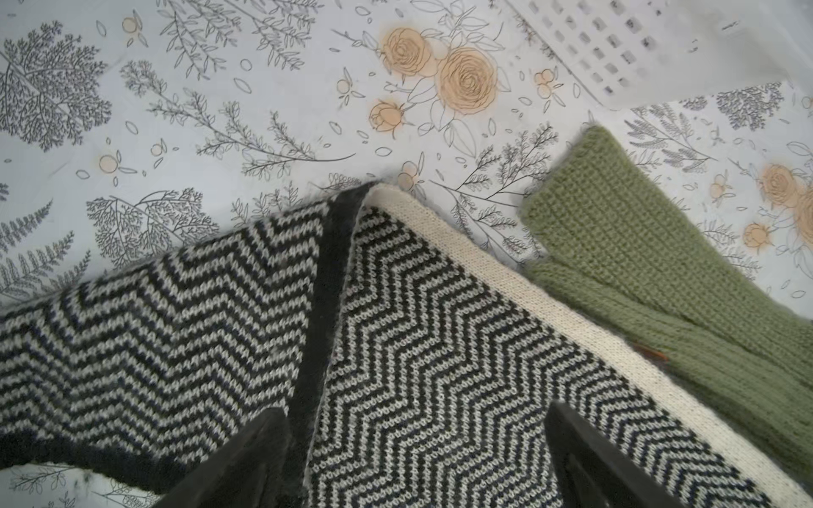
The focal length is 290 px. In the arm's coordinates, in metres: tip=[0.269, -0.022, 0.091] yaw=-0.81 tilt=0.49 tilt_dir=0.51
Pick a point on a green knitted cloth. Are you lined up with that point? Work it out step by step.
Green knitted cloth: pixel (633, 267)
Where the gripper would land: (394, 344)
Offset right in the picture: about 0.160 m
Offset up in the picture: about 0.043 m
Picture right, in the arm's axes = (cos(yaw), sin(yaw)) = (cos(-0.81), sin(-0.81)) = (0.689, -0.724)
Picture up, in the arm's axes = (-sin(yaw), cos(yaw)) = (0.724, 0.689)
Move = offset right * picture right + offset up * picture up = 0.160 * (0.689, -0.724) + 0.043 * (0.724, 0.689) = (0.141, -0.086) m
Target = tip + move = (0.269, -0.022) + (0.141, -0.086) = (0.410, -0.108) m
Length of the move = sqrt(0.141^2 + (-0.086)^2) = 0.165 m
Lined up (within 0.02 m)? 0.165 >= 0.02, so no
